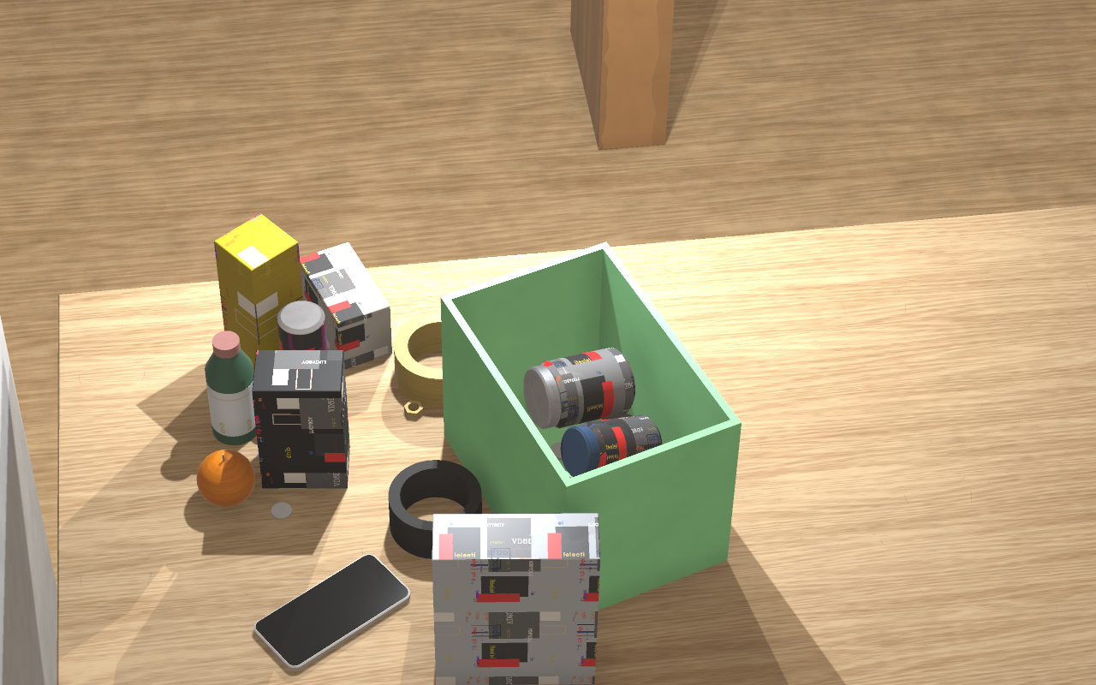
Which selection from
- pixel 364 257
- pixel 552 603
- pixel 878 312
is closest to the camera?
pixel 552 603

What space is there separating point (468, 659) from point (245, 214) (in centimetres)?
190.8

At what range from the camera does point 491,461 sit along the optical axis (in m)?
2.59

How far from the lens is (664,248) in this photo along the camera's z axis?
2955mm

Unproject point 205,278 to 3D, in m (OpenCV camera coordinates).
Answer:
(-0.585, -0.109, 4.111)

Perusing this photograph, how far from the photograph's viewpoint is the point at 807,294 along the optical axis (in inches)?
114.22

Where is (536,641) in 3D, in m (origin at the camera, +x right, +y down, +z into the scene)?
(-0.012, 0.303, 2.436)

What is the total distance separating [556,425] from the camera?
2.59 metres

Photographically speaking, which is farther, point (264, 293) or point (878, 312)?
point (878, 312)

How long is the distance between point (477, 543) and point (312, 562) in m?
0.31

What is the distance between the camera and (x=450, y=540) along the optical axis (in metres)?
2.36

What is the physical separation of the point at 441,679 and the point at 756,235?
2.564 ft

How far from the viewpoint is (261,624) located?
8.294 ft

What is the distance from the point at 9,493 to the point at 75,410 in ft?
0.55

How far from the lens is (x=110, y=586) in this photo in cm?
257.1

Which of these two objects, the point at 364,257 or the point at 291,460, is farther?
the point at 364,257

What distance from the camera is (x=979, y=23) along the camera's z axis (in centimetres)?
463.8
